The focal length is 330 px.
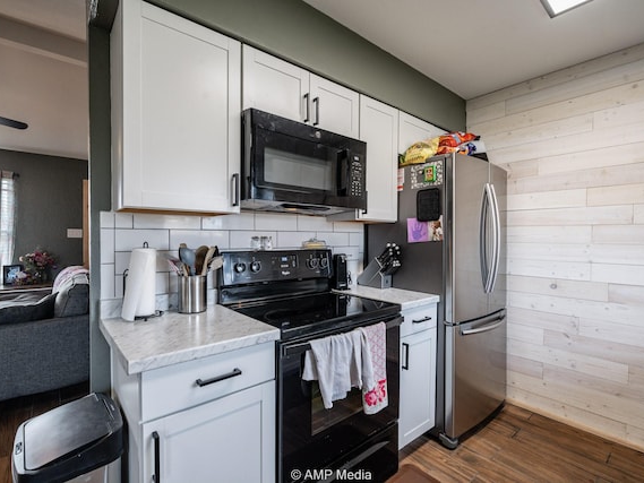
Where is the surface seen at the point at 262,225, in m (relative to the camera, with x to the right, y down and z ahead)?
(-0.35, -0.09, 1.95)

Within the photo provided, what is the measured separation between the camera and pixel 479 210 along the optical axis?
2079mm

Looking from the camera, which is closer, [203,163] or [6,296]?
[203,163]

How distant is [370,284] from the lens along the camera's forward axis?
2.32 m

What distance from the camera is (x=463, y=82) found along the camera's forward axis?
2495 millimetres

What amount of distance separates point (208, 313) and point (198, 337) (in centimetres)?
37

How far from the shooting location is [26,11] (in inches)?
87.4

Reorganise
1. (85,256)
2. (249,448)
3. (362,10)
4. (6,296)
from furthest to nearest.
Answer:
(85,256) > (6,296) > (362,10) > (249,448)

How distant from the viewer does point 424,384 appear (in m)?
1.93

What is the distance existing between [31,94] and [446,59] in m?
3.96

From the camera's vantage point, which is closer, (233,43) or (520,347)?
(233,43)

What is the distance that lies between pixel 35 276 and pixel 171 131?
5542 millimetres

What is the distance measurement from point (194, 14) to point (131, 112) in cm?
50

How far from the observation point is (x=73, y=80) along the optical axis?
316cm

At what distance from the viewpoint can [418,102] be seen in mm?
2393

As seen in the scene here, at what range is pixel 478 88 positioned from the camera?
259 centimetres

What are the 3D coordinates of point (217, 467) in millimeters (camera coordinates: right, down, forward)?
(-348, 758, 1126)

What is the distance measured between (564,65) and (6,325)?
4.21 m

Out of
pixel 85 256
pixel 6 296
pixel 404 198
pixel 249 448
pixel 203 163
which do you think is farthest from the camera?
pixel 85 256

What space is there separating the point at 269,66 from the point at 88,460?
1.70 metres

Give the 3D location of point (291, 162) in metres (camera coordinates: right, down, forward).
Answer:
(-0.15, -0.39, 1.64)

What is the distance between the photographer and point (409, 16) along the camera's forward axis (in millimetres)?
1791

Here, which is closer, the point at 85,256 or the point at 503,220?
the point at 503,220
